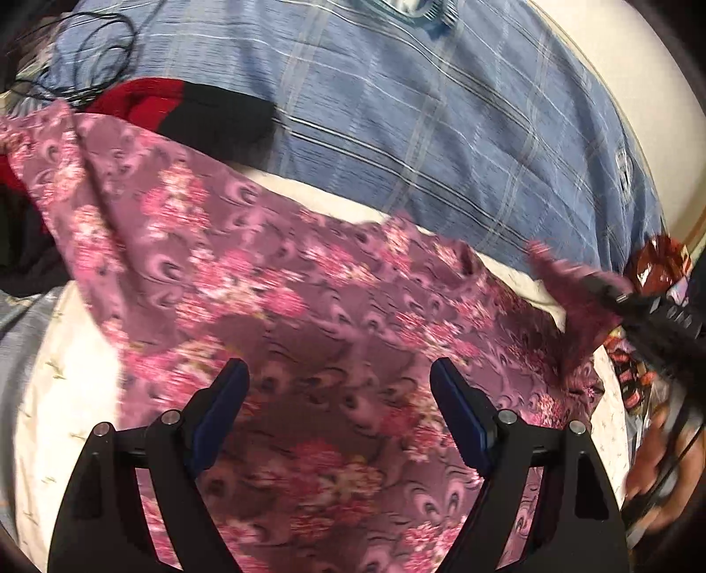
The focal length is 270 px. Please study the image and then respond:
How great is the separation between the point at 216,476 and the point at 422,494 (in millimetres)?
123

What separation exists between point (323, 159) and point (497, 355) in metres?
0.266

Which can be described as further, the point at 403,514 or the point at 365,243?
the point at 365,243

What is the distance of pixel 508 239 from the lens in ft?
1.084

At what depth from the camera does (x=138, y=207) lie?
0.143 metres

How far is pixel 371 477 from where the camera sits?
128 mm

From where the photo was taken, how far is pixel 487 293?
29.4 cm

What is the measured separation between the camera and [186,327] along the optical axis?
0.444 ft

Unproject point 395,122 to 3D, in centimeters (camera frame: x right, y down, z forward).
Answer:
(5.4, -18.4, 25.1)

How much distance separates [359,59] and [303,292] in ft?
0.847

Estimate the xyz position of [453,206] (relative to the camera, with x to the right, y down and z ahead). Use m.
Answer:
(0.133, -0.102, 0.303)

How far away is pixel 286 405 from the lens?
5.36 inches

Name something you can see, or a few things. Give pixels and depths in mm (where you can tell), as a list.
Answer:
- blue plaid blanket (419, 110): 248 mm
- black cable (88, 53)
- cream sheet (66, 362)

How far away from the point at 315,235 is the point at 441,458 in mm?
209

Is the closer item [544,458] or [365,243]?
[544,458]

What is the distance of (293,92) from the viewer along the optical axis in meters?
0.222

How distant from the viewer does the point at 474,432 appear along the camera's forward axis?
6.9 cm

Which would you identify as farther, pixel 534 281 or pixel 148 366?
pixel 534 281
